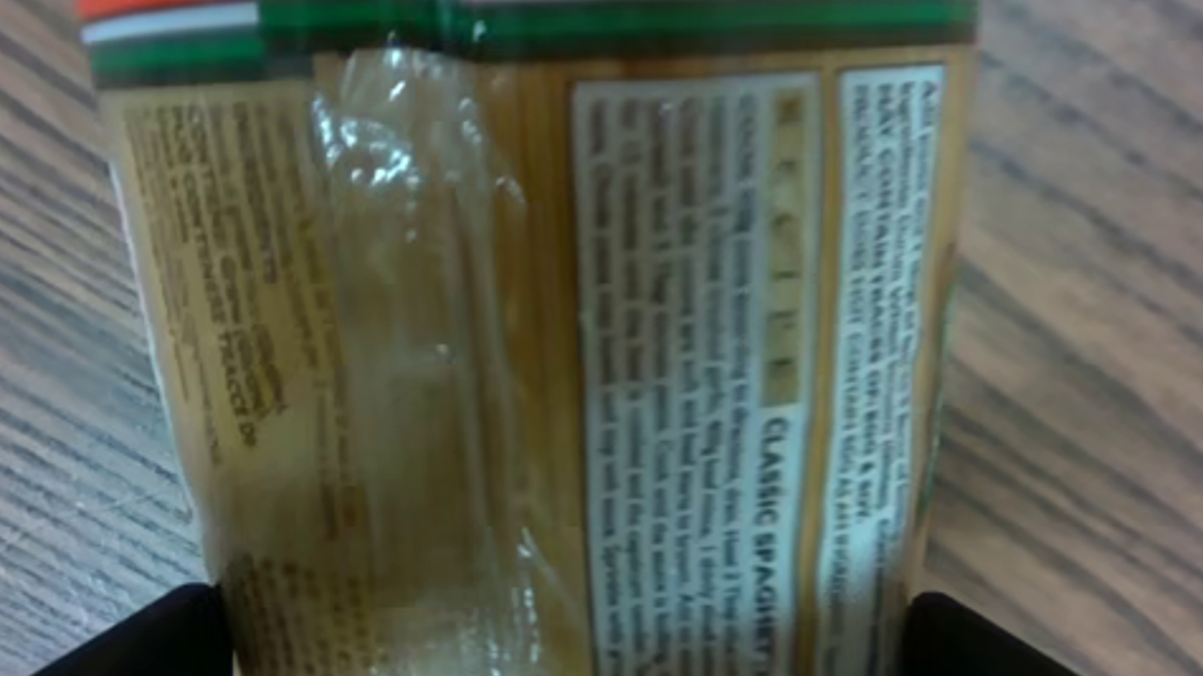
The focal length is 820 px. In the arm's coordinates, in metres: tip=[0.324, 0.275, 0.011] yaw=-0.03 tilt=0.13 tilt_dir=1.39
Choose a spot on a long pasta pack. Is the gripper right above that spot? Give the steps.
Long pasta pack: at (535, 120)
Spot straight below the gripper: (568, 631)
Offset right in the image ≈ -0.003 m
Offset up in the image ≈ 0.058 m
Image right, in the arm's axes = (cos(yaw), sin(yaw)) = (cos(-0.03), sin(-0.03)) = (1.000, -0.030)
Image up, in the arm's axes = (-sin(yaw), cos(yaw)) = (0.030, 1.000)
Move = offset right × image right + offset up × image up = -0.003 × (1.000, -0.030) + 0.058 × (0.030, 1.000) = (-0.001, 0.058) m
Goal = tip + move = (0.324, 0.275) + (-0.001, 0.058) = (0.323, 0.333) m
Length of the move = √((-0.001)² + 0.058²) = 0.058 m
Lined up (within 0.02 m)? 0.058 ≥ 0.02, so no
